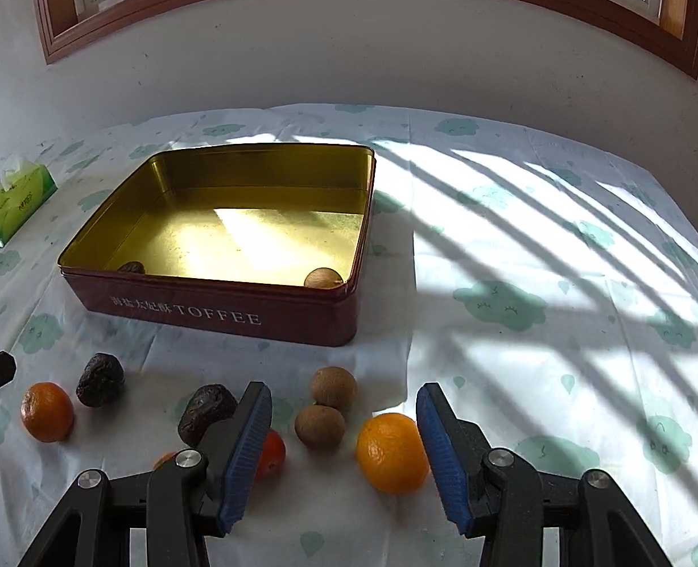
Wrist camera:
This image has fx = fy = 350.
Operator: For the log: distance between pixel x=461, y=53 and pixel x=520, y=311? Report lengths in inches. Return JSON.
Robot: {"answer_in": 20}
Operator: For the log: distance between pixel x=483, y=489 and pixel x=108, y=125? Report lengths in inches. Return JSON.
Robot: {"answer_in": 40}
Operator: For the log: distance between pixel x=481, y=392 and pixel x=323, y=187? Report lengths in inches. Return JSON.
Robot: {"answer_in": 9}
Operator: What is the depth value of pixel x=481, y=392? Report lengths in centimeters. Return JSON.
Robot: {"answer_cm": 19}
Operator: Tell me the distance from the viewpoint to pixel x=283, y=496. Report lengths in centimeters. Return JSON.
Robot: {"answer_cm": 15}
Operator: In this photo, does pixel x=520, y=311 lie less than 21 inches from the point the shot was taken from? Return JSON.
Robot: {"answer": true}
